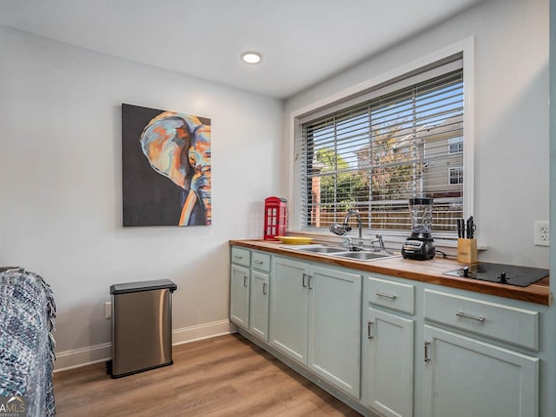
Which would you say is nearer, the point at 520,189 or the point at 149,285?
the point at 520,189

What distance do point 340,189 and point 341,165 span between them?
234 millimetres

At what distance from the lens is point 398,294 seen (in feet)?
5.22

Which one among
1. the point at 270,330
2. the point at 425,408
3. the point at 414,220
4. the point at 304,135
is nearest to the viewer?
the point at 425,408

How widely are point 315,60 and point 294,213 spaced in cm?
153

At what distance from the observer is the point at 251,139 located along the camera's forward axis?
3.35m

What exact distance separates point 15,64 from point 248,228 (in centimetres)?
227

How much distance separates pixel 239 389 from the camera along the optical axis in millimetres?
2144

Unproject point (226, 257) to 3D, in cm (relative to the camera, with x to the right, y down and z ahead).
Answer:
(-52, 49, 319)

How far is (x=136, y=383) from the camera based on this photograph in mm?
2222

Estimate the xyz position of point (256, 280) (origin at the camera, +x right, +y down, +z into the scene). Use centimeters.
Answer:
(-19, 63, 277)

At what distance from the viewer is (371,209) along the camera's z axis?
268 centimetres

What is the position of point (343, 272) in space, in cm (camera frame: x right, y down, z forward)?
(39, 39, 190)

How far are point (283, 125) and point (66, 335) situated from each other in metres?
2.82

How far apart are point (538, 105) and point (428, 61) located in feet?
2.54

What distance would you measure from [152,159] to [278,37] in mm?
1424

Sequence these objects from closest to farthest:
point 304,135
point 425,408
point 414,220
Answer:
point 425,408
point 414,220
point 304,135

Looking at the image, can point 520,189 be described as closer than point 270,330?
Yes

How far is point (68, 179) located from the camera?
241 cm

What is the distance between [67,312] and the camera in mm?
2409

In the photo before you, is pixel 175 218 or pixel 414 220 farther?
pixel 175 218

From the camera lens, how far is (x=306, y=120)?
338cm

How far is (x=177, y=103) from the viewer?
2890 millimetres
